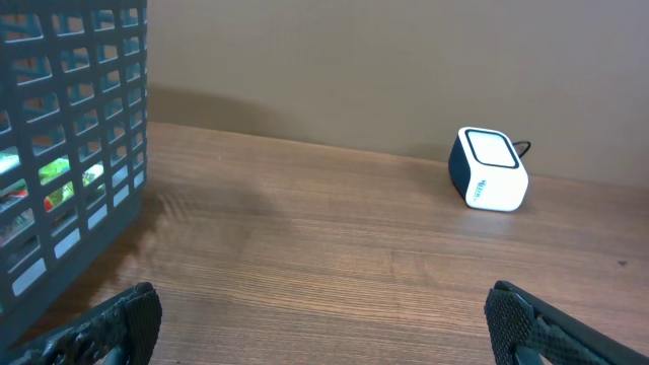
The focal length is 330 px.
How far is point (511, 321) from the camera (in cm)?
8.3
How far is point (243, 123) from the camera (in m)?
0.624
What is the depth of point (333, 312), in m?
0.299
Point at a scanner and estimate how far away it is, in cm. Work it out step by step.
Location: (489, 168)
Edge pixels: (449, 164), (527, 174)
Apparent size = sqrt((527 - 449)**2 + (174 - 164)**2) = 79 px
Physical size ~ 11.6 cm
Distance = focal length * physical size / apparent size = 330 * 11.6 / 79 = 48.5 cm
